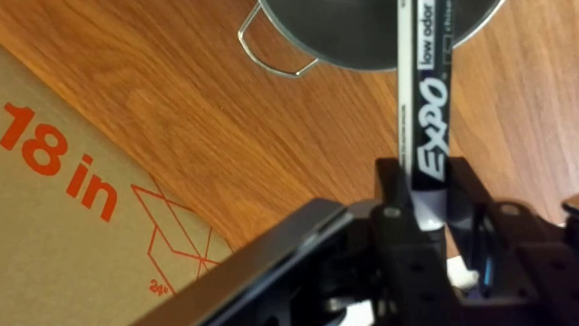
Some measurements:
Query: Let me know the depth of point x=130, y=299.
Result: 30.1 cm
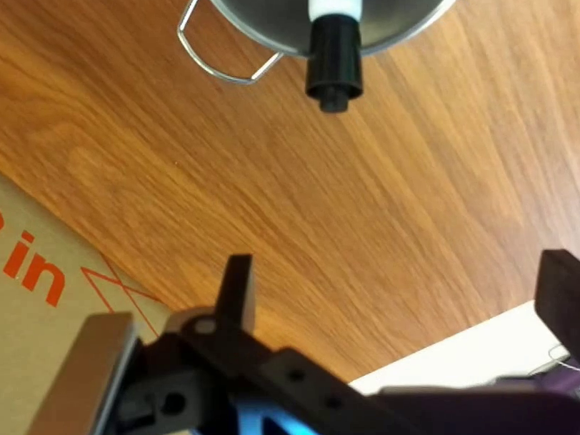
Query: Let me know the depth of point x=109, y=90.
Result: 25.1 cm
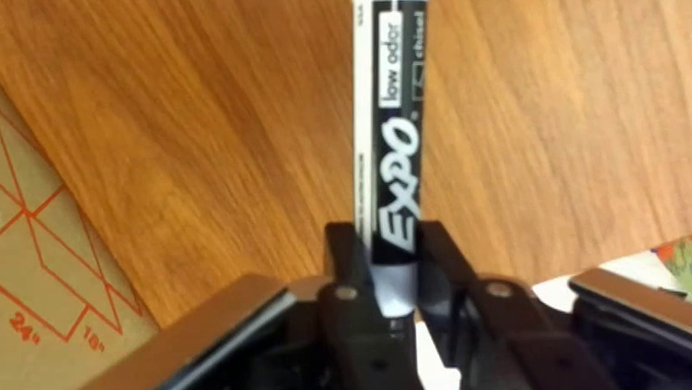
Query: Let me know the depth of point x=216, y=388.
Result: 10.8 cm
